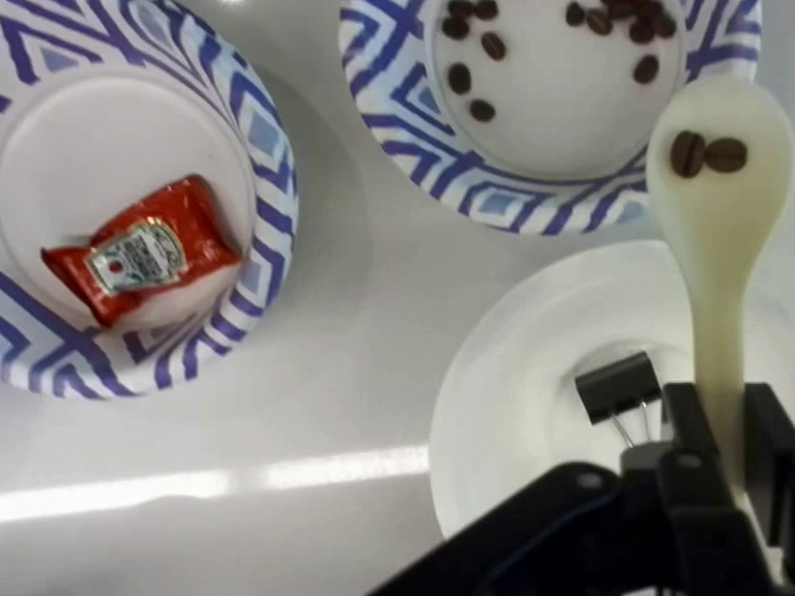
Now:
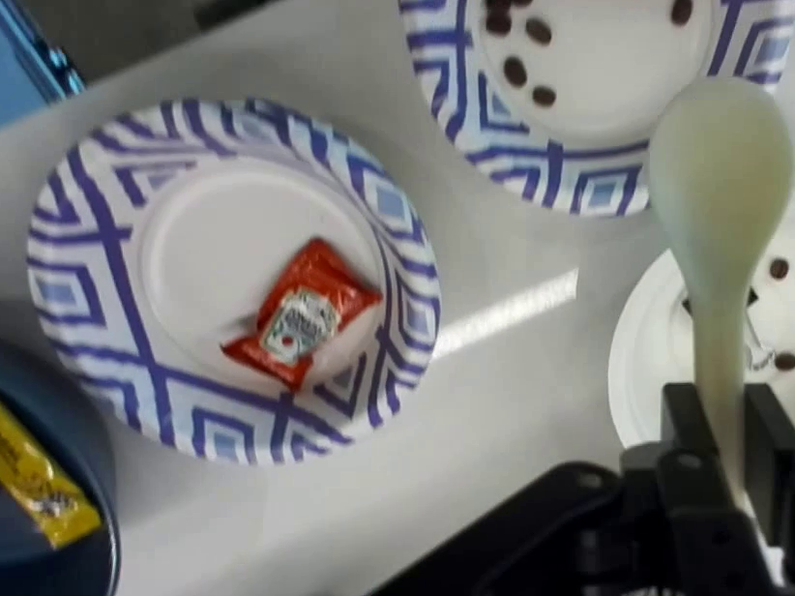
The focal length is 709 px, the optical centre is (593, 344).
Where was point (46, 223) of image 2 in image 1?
out of view
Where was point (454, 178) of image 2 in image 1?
[363, 163]
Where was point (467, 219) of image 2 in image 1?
[363, 209]
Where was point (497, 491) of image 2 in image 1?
[294, 542]
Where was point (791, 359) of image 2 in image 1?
hidden
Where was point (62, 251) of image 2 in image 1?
out of view
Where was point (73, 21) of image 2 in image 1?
hidden
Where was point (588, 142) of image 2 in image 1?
[514, 168]
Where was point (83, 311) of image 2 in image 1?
out of view
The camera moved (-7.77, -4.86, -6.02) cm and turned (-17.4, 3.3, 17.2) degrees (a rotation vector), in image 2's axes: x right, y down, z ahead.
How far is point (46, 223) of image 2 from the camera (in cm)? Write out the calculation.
Same point in image 1: out of view, so can't triangulate
Estimated depth ≈ 25.3 cm
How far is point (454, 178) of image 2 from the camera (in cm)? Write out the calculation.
Same point in image 1: (363, 163)
Lens distortion: small
Corrected for the turn = (363, 163) rotated by (17.4, -3.3, -17.2) degrees = (201, 2)
Parallax in x = 201 - 454 = -253 px
Pixels from centre = 201 - 593 = -392 px
Depth = (focal length * move right - pixels from centre * move ahead) / parallax = (709 * (-7.77) - (-392) * (-6.02)) / (-253) = (-5508.93 - 2359.84) / (-253) = -7868.77 / (-253) = 31.1 cm
